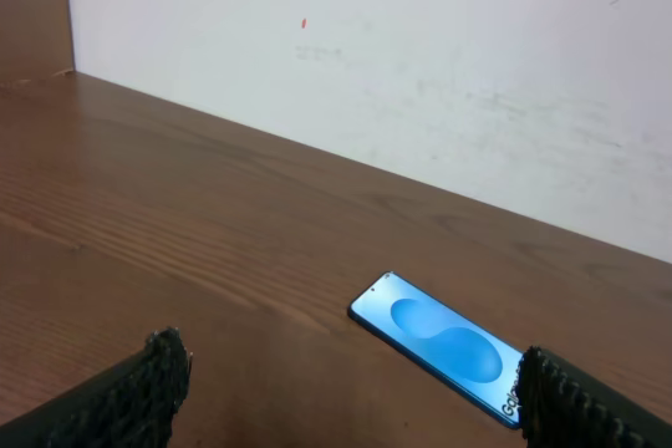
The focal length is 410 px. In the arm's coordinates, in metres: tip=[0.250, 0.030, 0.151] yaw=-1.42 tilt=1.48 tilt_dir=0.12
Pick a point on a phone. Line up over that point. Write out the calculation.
Phone: pixel (456, 350)
Spot straight below the gripper: below the image
Offset right in the image ~ 0.130 m
Offset up in the image ~ 0.164 m
Image right, in the arm's axes = (cos(yaw), sin(yaw)) = (cos(-1.42), sin(-1.42)) = (0.150, -0.989)
Image up, in the arm's axes = (-sin(yaw), cos(yaw)) = (0.989, 0.150)
Move = offset right * image right + offset up * image up = 0.130 * (0.150, -0.989) + 0.164 * (0.989, 0.150) = (0.182, -0.104) m
Goal = tip + move = (0.250, 0.030) + (0.182, -0.104) = (0.432, -0.074) m
Length of the move = sqrt(0.182**2 + (-0.104)**2) = 0.210 m
Lined up before the move (within 0.02 m)? 0.210 >= 0.02, so no
